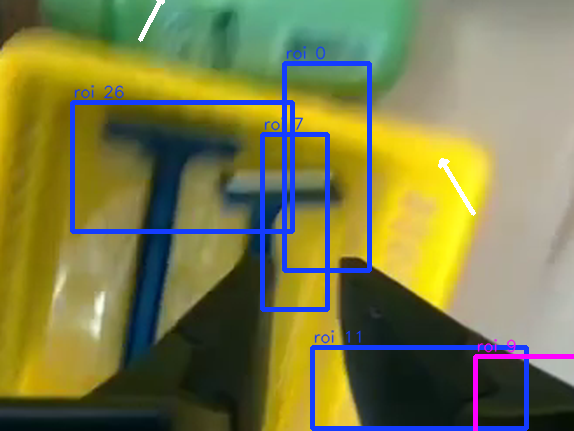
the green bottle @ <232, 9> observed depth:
14.4 centimetres
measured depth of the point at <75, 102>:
15.3 centimetres
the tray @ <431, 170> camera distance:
14.6 centimetres
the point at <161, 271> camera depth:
17.8 centimetres
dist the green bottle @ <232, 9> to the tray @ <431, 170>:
6.6 centimetres
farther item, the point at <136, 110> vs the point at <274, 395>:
The point at <274, 395>
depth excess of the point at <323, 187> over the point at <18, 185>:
5.0 centimetres
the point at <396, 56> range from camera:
16.1 centimetres
